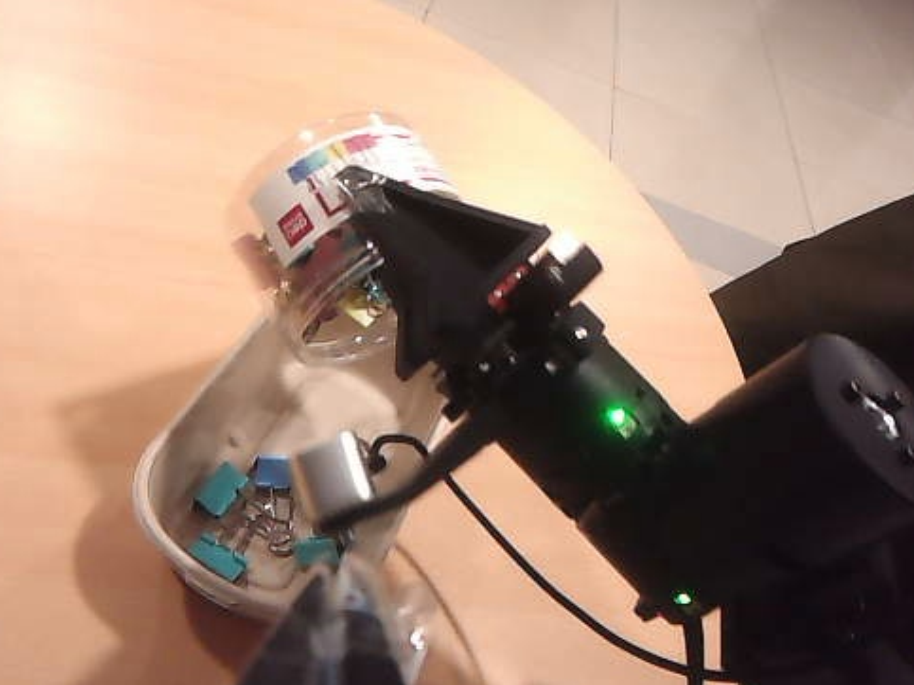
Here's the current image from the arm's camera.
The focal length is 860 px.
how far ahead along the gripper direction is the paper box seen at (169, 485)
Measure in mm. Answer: Roughly 228 mm ahead of the tips.
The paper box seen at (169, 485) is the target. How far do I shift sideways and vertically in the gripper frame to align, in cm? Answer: The gripper should go 10.4 cm to the left and 20.2 cm down.
